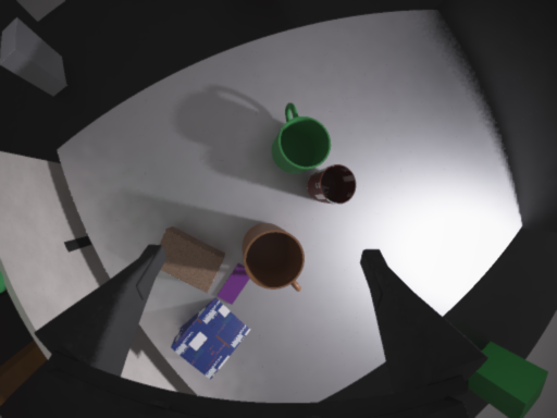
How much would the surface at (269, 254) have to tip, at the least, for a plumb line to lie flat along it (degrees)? 90°.
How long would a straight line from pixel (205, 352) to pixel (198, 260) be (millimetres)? 179 millimetres.
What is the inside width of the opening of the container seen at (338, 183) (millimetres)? 62 millimetres.
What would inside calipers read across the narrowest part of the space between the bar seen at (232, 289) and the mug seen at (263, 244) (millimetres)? 9 millimetres.
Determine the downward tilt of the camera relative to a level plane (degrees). 80°.
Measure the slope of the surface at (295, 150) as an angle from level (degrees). 0°.
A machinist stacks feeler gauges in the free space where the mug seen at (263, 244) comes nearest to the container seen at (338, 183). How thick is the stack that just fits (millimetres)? 79 millimetres.
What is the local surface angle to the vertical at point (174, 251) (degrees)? 90°.
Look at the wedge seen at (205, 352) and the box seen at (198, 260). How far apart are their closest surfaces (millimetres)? 28 millimetres.
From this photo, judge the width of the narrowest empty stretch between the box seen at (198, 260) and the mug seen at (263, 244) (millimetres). 32 millimetres.
